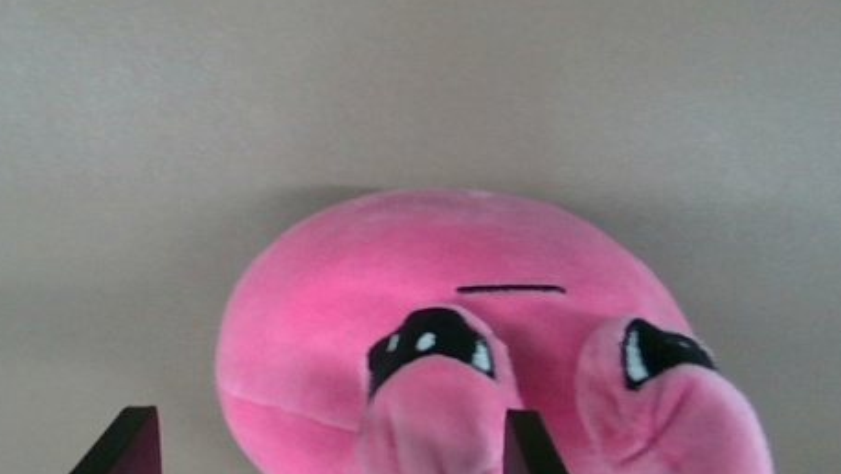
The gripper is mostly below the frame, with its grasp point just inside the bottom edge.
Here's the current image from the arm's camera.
Is the toy @ (489,377) within a radius of 2.1 cm around the gripper fingertips? True or false? Answer: false
